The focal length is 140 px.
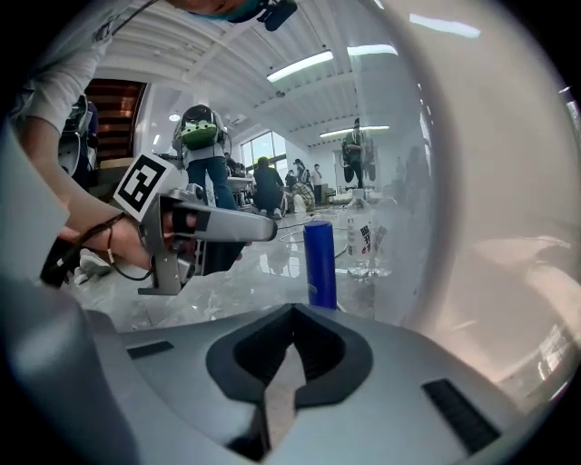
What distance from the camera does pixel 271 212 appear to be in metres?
1.893

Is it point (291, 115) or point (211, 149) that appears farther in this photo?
point (291, 115)

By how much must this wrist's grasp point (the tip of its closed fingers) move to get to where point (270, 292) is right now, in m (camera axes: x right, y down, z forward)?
(-0.049, 0.089, 0.214)

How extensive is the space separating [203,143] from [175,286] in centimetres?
151.3

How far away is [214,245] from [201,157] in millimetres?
1498

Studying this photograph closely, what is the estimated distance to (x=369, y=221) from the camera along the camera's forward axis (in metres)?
0.302

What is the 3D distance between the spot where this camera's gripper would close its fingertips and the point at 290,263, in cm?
36.5

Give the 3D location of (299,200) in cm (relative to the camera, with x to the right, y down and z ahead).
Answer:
(11.8, -74.0, 283.2)

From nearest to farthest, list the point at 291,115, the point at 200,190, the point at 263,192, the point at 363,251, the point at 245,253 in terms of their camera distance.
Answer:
the point at 200,190, the point at 363,251, the point at 245,253, the point at 263,192, the point at 291,115

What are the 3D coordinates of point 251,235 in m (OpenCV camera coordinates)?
(-0.046, 0.000, 0.148)

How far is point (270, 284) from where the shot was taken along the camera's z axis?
356 millimetres

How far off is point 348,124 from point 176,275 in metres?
5.549

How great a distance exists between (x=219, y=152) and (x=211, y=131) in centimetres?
25.2

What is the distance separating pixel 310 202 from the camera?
2.858 m

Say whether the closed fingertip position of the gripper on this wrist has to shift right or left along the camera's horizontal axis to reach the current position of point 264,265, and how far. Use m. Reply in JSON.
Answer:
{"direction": "left", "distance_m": 0.097}

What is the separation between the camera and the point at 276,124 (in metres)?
3.607

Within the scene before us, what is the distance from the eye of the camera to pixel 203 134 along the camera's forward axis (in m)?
0.965

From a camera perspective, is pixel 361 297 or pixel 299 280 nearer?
pixel 361 297

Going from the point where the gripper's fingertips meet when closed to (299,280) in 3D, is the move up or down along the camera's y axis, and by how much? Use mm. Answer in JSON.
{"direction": "down", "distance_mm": 69}

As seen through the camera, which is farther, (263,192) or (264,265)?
(263,192)

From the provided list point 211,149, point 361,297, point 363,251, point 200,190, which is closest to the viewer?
point 200,190

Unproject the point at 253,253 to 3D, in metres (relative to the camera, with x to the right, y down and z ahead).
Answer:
(-0.186, 0.087, 0.622)

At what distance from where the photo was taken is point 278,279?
1.239 ft

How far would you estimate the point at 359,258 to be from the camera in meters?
0.323

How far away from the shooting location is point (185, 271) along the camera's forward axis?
0.448 ft

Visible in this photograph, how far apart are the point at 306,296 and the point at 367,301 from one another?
0.432ft

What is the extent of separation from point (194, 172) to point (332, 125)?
15.746ft
